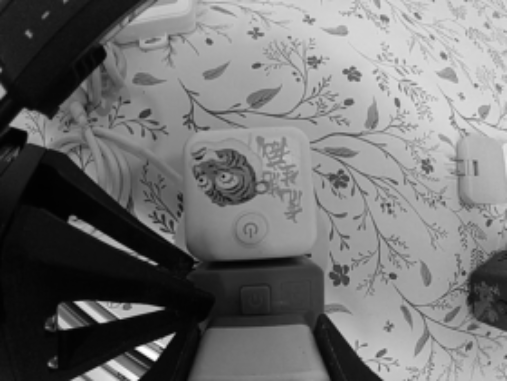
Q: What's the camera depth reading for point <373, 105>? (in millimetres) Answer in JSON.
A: {"answer_mm": 210}
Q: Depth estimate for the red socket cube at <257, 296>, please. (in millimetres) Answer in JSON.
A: {"answer_mm": 103}
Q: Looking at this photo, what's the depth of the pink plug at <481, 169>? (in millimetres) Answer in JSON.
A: {"answer_mm": 188}
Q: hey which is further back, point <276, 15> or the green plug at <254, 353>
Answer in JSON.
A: {"answer": "point <276, 15>"}
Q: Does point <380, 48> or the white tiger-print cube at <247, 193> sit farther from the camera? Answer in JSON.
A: {"answer": "point <380, 48>"}
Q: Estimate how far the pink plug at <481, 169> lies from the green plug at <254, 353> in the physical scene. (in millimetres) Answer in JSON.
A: {"answer_mm": 249}
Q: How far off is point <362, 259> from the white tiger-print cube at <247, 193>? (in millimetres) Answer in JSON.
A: {"answer_mm": 132}
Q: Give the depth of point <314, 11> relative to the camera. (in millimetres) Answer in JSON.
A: {"answer_mm": 220}
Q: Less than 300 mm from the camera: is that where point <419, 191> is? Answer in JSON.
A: {"answer": true}
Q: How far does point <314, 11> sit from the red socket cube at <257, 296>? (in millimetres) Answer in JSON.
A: {"answer_mm": 251}
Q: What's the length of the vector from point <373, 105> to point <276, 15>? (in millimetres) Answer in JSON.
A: {"answer_mm": 122}
